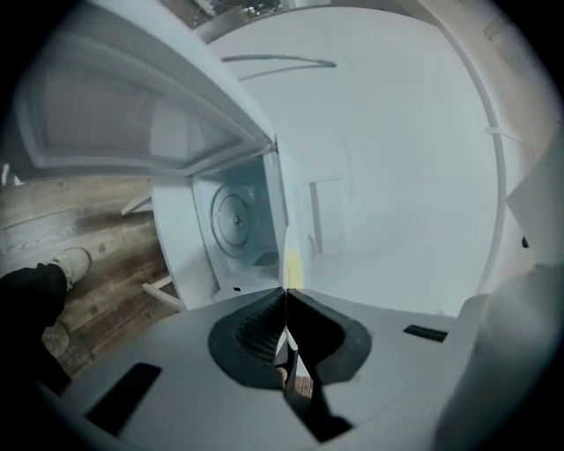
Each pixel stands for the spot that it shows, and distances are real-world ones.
The Euclidean distance from point (223, 107) to point (330, 277) measures 693 mm.
In camera coordinates, point (330, 277) has a depth of 606 mm.
Point (241, 268) appears at a camera distance of 369 mm.
Of point (223, 107) and point (218, 180), the more distant from the viewpoint is point (218, 180).
As the crow flies, point (218, 180) to point (362, 125) is 591 mm.
The picture puts point (362, 125) at a depth of 430 mm.
The estimated distance from point (241, 268) to point (363, 292) is 625 mm.
Looking at point (359, 187) and point (363, 292), what sits nearer the lens is point (359, 187).
